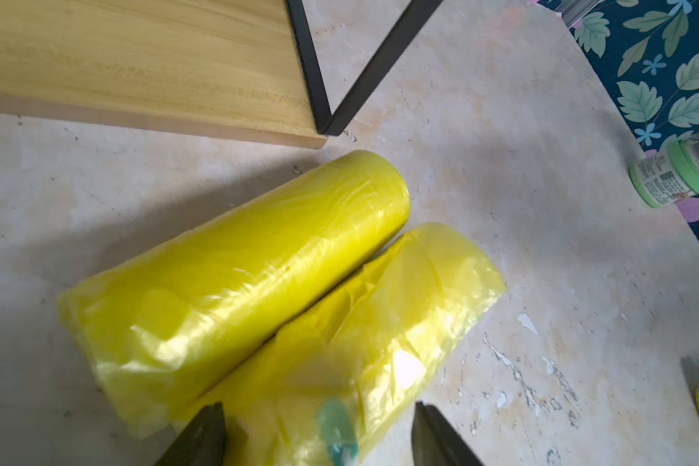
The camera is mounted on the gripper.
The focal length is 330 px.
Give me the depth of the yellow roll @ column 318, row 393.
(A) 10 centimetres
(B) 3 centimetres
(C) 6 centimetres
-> A
